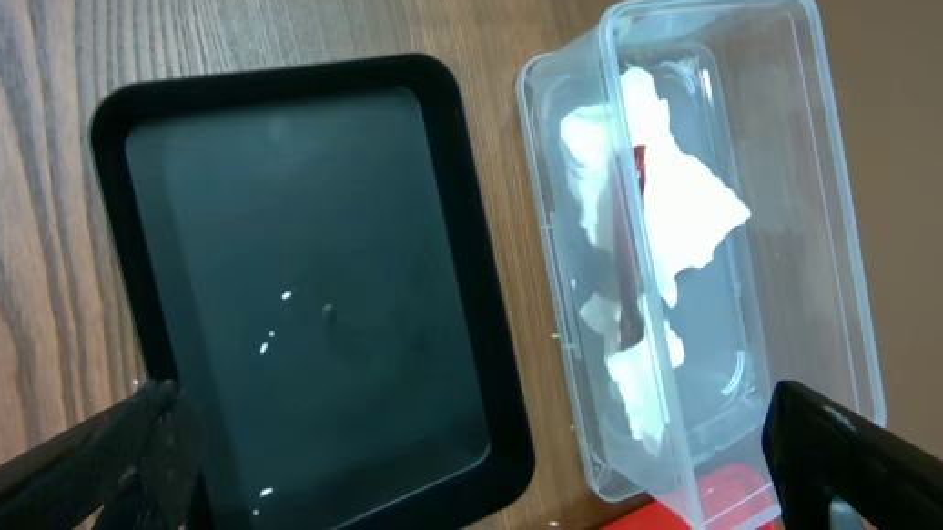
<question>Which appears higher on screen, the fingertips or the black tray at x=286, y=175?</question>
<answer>the black tray at x=286, y=175</answer>
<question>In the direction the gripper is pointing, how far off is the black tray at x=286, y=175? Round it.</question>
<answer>around 24 centimetres</answer>
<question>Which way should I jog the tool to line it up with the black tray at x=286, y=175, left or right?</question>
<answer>left</answer>
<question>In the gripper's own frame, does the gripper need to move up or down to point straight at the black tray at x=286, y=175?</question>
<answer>down</answer>
